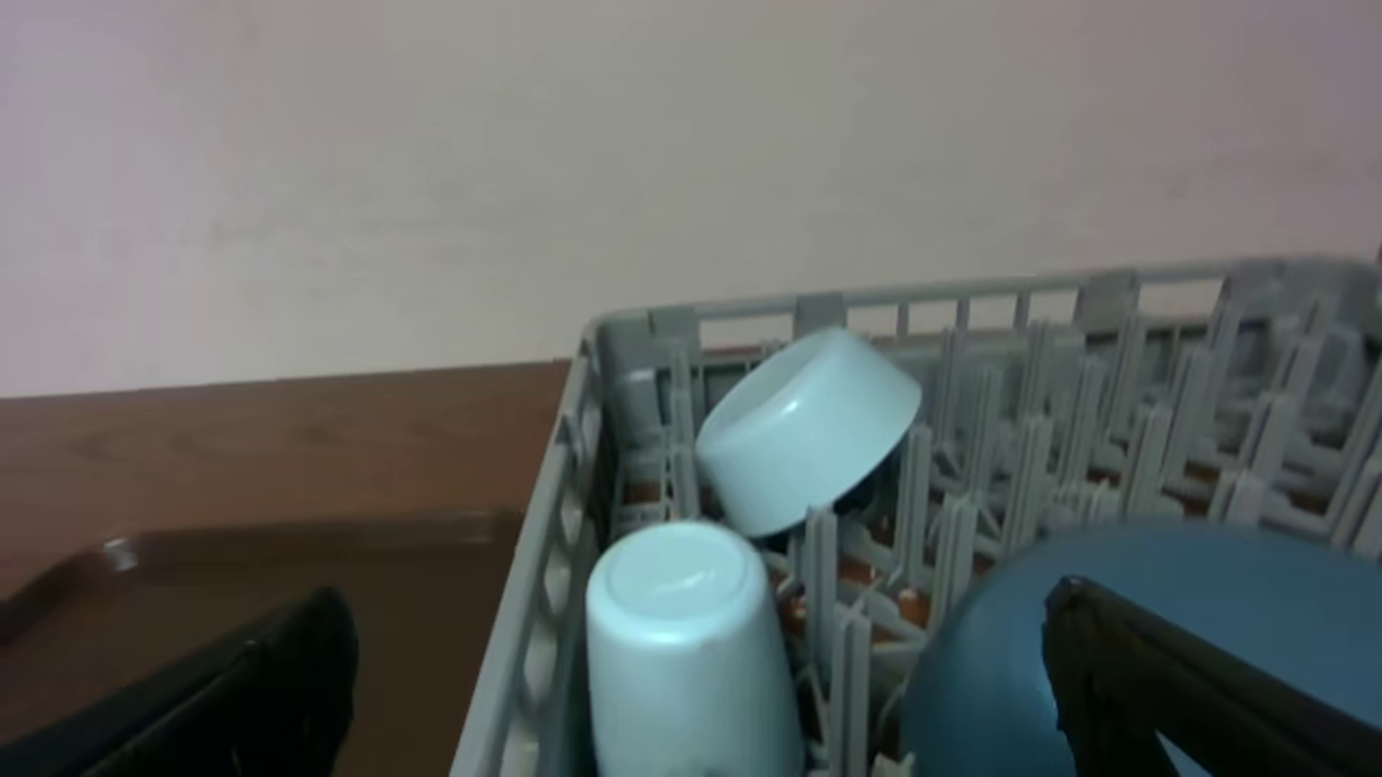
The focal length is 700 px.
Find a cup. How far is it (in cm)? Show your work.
Pixel: (694, 698)
Opposite edges: (588, 656), (782, 646)
Size in the image = √((782 - 588)² + (656 - 646)²) = 194 px
Real size ≈ 6.0 cm
Distance = focal length · real size / size in the image = 700 · 6.0 / 194 = 21.6 cm
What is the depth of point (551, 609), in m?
0.250
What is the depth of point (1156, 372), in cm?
44.7
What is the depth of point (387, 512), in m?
0.431
